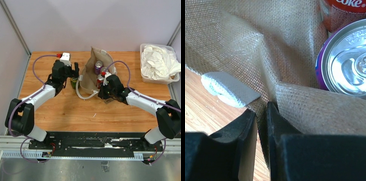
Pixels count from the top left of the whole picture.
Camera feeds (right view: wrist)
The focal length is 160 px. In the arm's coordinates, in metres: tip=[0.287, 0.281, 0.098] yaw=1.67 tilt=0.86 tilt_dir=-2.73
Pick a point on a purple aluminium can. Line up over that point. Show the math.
Purple aluminium can: at (362, 65)
Spot straight below the gripper: (283, 95)
Gap right in the picture ~ 0.077 m
Gap up in the picture ~ 0.035 m
Picture right, in the arm's axes = (cos(yaw), sin(yaw)) = (cos(1.67), sin(1.67)) = (-0.099, 0.995)
Picture up, in the arm's axes = (-sin(yaw), cos(yaw)) = (-0.995, -0.099)
Move = gap right * picture right + gap up * picture up = 0.077 * (-0.099, 0.995) + 0.035 * (-0.995, -0.099) = (-0.042, 0.073) m
New position = tip + move = (0.287, 0.281) + (-0.042, 0.073) = (0.245, 0.354) m
Distance to move = sqrt((-0.042)**2 + 0.073**2) = 0.084 m
Lined up before the move (within 0.02 m)? 0.084 >= 0.02, so no
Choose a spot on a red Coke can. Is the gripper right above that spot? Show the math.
Red Coke can: at (358, 3)
Spot straight below the gripper: (283, 95)
Gap right in the picture ~ 0.074 m
Gap up in the picture ~ 0.073 m
Picture right, in the arm's axes = (cos(yaw), sin(yaw)) = (cos(1.67), sin(1.67)) = (-0.099, 0.995)
Picture up, in the arm's axes = (-sin(yaw), cos(yaw)) = (-0.995, -0.099)
Move = gap right * picture right + gap up * picture up = 0.074 * (-0.099, 0.995) + 0.073 * (-0.995, -0.099) = (-0.080, 0.066) m
New position = tip + move = (0.287, 0.281) + (-0.080, 0.066) = (0.207, 0.347) m
Distance to move = sqrt((-0.080)**2 + 0.066**2) = 0.104 m
Lined up (within 0.02 m)? 0.104 >= 0.02, so no
